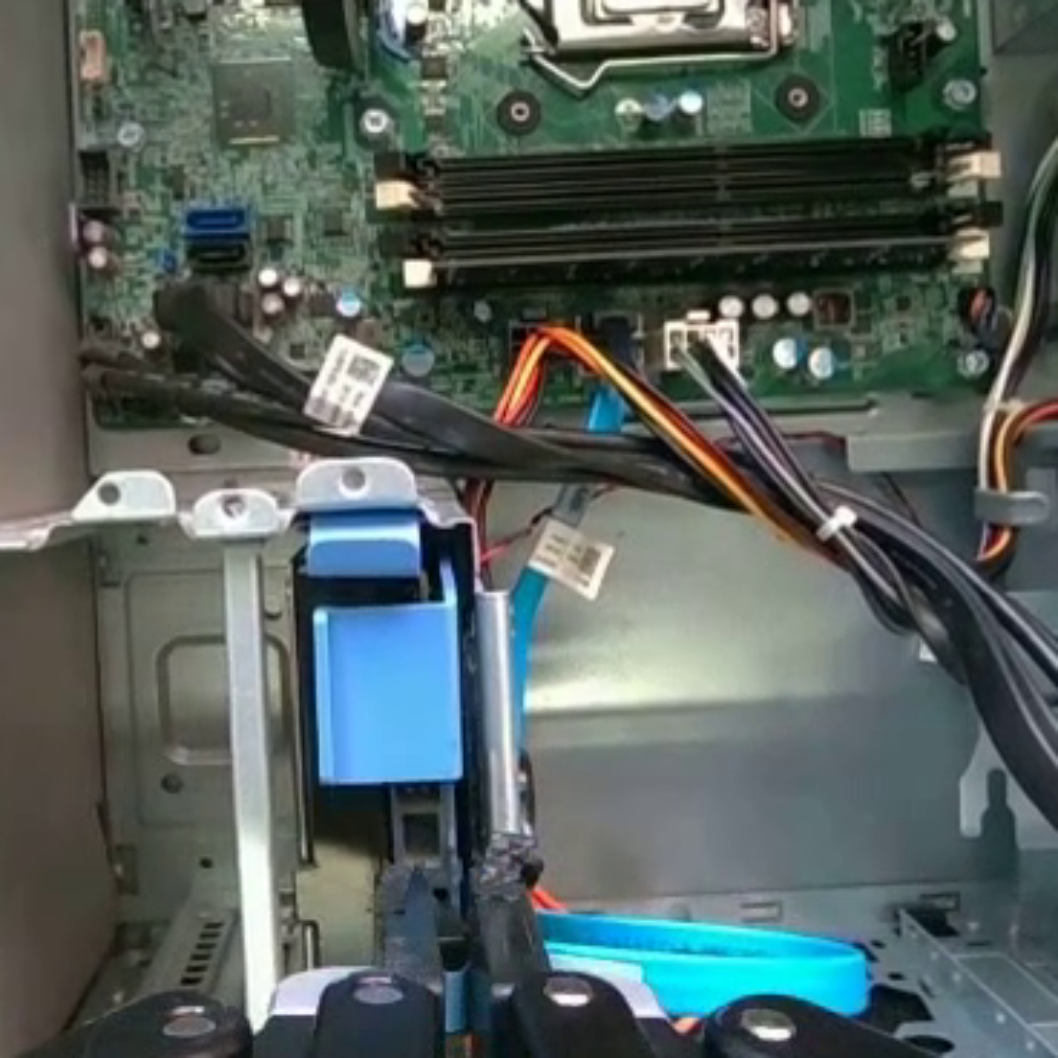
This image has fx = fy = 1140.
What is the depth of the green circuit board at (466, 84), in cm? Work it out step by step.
Actual span ≈ 24.4 cm
Edge pixels: (76, 84), (978, 84)
Span in pixels = 978 - 76 = 902 px
Depth = focal length * actual span / span in pixels = 1140 * 24.4 / 902 = 30.8 cm
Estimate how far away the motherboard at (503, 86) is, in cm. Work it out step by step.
Actual span ≈ 24.4 cm
Edge pixels: (76, 86), (981, 86)
Span in pixels = 981 - 76 = 905 px
Depth = focal length * actual span / span in pixels = 1140 * 24.4 / 905 = 30.7 cm
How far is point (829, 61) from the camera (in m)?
0.31
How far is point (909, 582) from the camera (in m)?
0.25
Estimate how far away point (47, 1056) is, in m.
0.10
